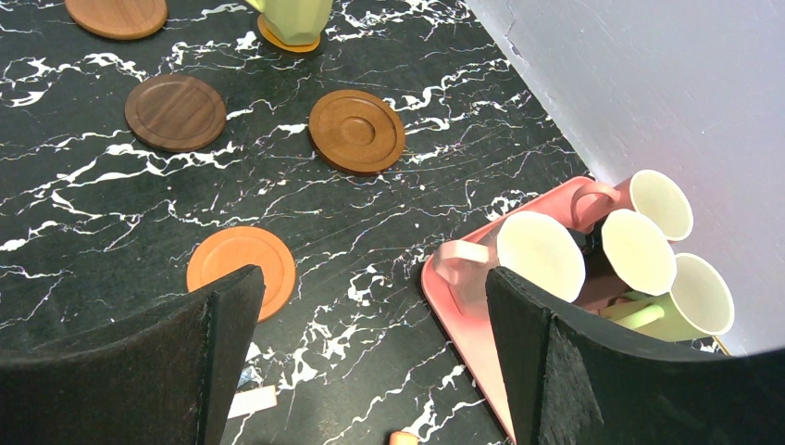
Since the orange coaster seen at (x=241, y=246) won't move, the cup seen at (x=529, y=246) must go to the left in the image to meet it.
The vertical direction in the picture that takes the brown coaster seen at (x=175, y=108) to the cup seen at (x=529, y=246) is down.
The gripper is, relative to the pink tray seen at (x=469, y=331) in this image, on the left.
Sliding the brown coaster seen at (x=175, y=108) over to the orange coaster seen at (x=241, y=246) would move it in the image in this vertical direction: down.
